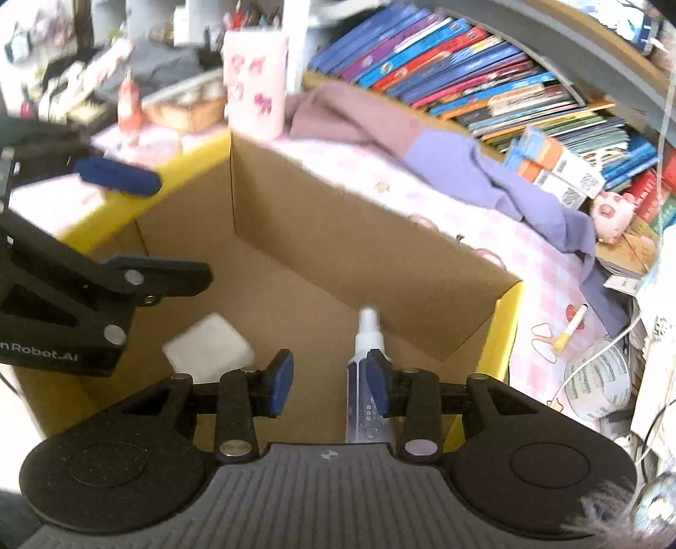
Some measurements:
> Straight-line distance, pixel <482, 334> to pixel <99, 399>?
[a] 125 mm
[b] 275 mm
b
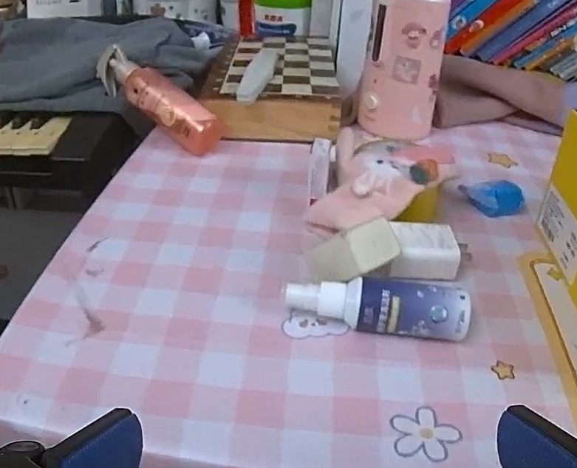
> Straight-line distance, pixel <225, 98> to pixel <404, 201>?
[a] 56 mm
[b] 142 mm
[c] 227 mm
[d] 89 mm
c
